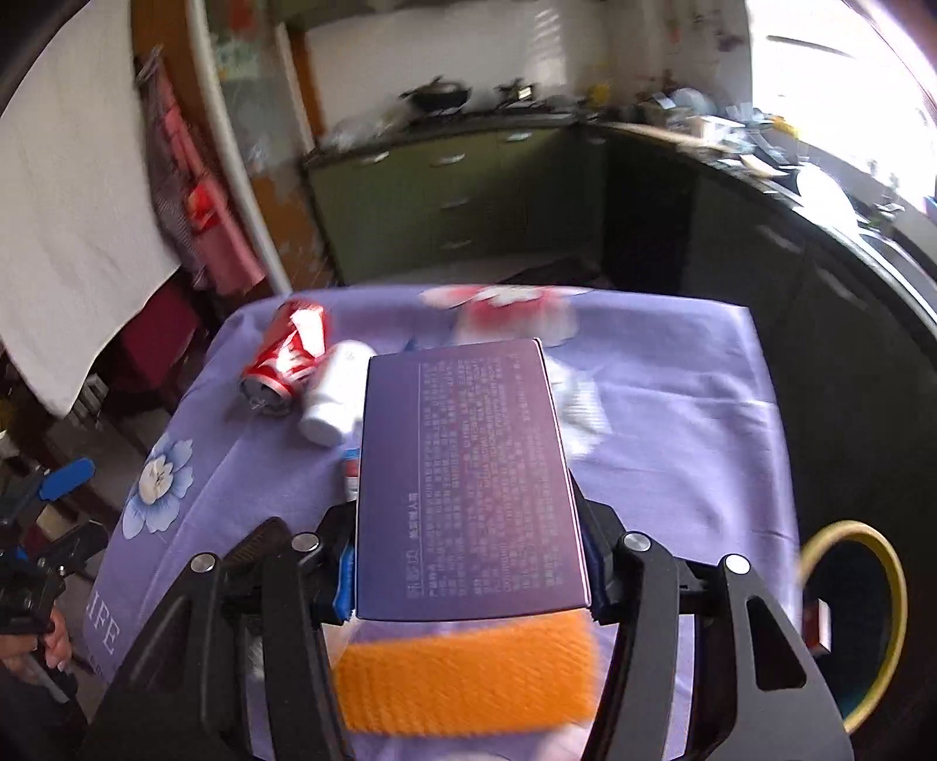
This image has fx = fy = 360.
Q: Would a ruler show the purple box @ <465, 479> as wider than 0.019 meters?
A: yep
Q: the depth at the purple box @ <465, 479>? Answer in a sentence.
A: The range from the camera to the purple box @ <465, 479> is 0.078 meters.
